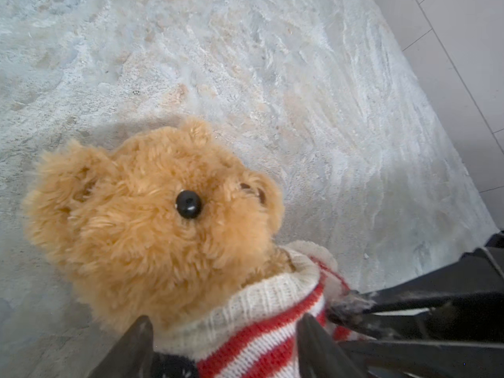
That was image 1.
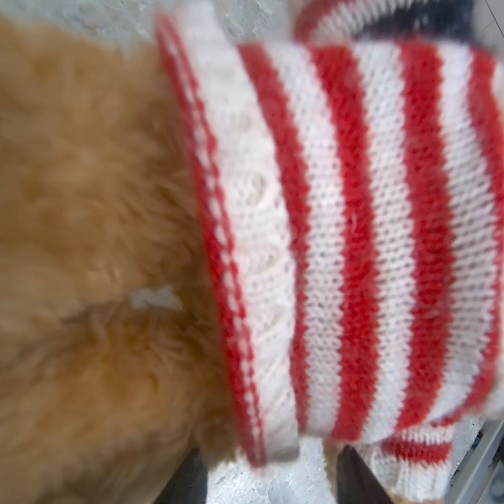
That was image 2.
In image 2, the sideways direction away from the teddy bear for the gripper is right.
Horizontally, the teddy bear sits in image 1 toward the left.
